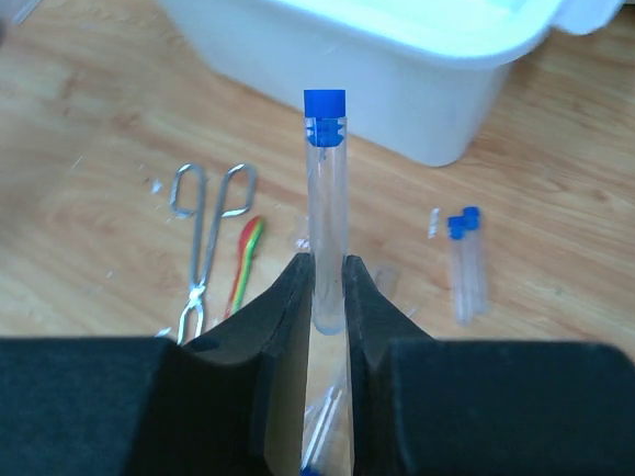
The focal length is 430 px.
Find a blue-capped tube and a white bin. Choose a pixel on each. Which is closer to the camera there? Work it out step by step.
Blue-capped tube: at (325, 105), depth ≈ 12.5 cm
White bin: at (418, 31), depth ≈ 19.9 cm
Comparison: 12.5 < 19.9
Answer: blue-capped tube
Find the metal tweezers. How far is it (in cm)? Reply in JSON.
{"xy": [199, 284], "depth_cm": 35.5}
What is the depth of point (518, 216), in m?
0.344
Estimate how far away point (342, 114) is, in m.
0.128
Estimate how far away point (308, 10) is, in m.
0.213
